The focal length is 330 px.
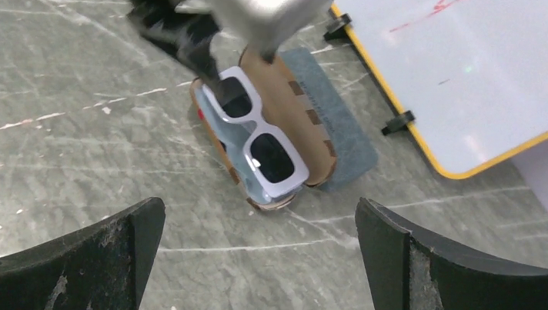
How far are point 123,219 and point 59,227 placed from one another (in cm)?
21.8

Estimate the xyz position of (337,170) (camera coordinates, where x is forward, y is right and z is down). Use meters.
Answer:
(0.332, 0.063, 0.015)

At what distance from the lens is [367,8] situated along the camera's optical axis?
425 mm

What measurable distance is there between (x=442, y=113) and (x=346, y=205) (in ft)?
0.492

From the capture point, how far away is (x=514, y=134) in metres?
0.336

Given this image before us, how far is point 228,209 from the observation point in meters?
0.324

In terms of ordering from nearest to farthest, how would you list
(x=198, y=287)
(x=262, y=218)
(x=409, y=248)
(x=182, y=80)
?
(x=409, y=248) → (x=198, y=287) → (x=262, y=218) → (x=182, y=80)

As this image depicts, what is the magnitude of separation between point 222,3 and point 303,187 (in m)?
0.256

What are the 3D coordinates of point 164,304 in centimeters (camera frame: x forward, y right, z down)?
(27.5, -9.2, 12.6)

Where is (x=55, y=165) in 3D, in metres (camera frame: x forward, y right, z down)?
(0.300, -0.199, 0.010)

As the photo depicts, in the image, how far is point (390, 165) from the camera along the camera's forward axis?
393mm

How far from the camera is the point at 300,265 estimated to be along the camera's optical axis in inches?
12.51

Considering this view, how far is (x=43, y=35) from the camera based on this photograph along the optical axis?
0.353 meters

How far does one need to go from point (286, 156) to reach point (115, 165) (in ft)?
0.532

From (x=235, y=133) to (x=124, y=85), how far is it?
133mm

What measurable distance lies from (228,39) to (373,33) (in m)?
0.180

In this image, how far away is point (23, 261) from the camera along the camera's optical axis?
3.04 inches

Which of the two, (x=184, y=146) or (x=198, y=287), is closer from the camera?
(x=198, y=287)

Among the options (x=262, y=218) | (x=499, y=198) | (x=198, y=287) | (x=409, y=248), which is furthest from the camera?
(x=499, y=198)

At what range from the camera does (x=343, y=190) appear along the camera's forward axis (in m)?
0.364

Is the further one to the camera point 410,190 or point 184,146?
point 410,190

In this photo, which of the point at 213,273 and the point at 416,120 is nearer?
the point at 213,273

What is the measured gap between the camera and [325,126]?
13.80 inches
